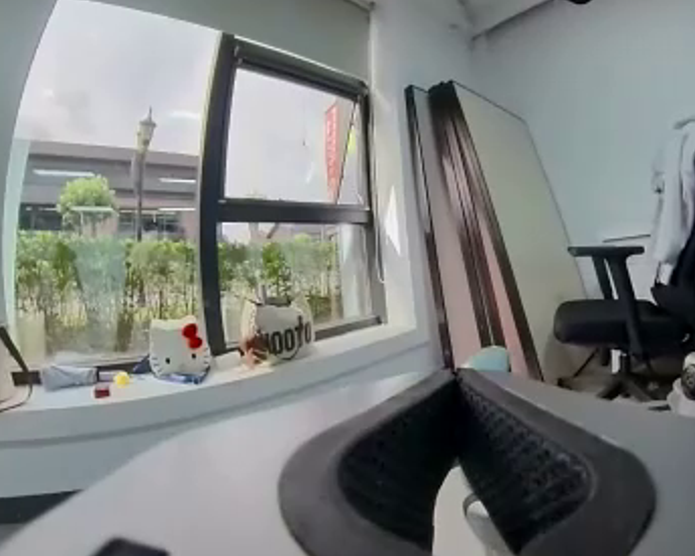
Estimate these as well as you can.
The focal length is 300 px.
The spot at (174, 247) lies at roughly one hundred forty-one centimetres from the camera.
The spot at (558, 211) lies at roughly one hundred eighty-two centimetres from the camera.
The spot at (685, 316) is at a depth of sixty-five centimetres.
